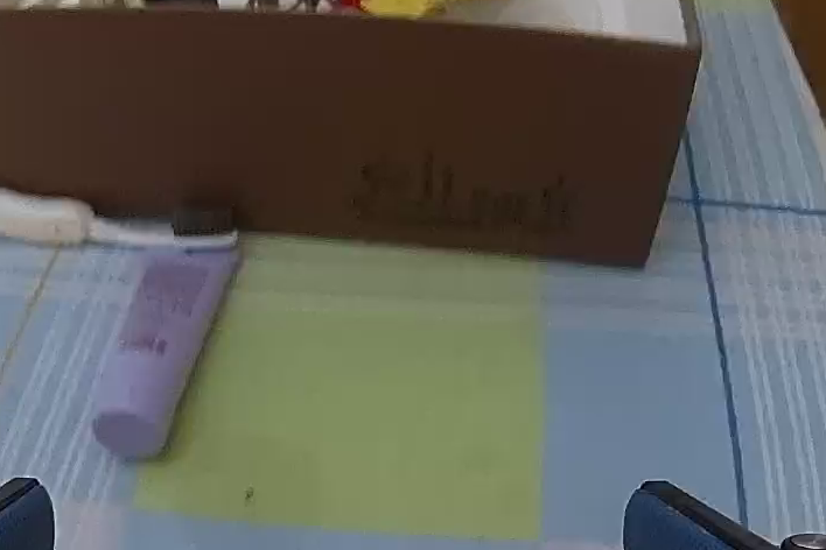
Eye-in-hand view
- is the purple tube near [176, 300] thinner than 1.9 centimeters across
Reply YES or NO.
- NO
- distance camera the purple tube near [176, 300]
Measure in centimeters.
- 35.1 centimeters
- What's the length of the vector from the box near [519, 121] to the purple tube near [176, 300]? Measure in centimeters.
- 15.3 centimeters
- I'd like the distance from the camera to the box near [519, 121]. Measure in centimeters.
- 31.4 centimeters
